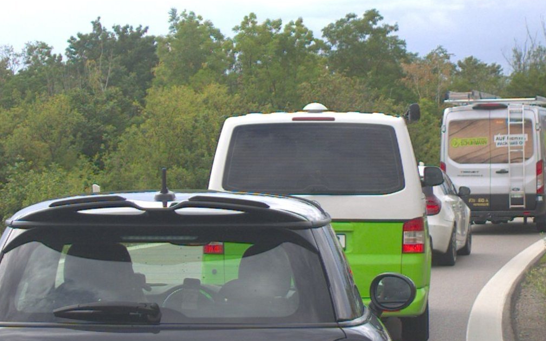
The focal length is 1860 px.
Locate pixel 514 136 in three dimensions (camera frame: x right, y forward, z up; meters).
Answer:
(4.53, 34.88, 0.63)

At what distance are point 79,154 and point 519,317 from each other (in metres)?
51.9

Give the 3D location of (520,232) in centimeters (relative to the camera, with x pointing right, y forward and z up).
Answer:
(468, 3521, -117)

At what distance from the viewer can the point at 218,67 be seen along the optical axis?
237 ft

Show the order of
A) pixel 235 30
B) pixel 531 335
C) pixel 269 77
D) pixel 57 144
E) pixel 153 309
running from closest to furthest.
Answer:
pixel 153 309 < pixel 531 335 < pixel 57 144 < pixel 269 77 < pixel 235 30

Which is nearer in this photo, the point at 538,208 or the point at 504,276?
the point at 504,276

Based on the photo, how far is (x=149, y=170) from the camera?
53545 mm

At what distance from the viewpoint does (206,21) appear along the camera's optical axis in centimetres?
7527

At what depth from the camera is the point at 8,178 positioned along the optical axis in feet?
200

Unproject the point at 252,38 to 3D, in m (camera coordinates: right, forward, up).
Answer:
(-0.81, 73.06, 5.16)

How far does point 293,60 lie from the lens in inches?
2892

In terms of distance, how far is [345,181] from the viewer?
670 inches

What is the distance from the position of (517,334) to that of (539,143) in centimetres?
1869

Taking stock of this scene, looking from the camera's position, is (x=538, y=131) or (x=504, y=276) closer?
(x=504, y=276)

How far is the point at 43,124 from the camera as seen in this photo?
223 feet

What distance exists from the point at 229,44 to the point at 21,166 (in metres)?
14.7

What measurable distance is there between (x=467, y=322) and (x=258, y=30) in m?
55.8

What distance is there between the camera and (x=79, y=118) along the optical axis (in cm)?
6847

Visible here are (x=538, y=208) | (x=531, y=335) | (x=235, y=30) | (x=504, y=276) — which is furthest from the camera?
(x=235, y=30)

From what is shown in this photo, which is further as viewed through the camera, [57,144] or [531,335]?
[57,144]

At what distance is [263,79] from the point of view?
7350 cm

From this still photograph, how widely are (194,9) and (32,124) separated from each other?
561 inches

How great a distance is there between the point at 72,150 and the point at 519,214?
117ft
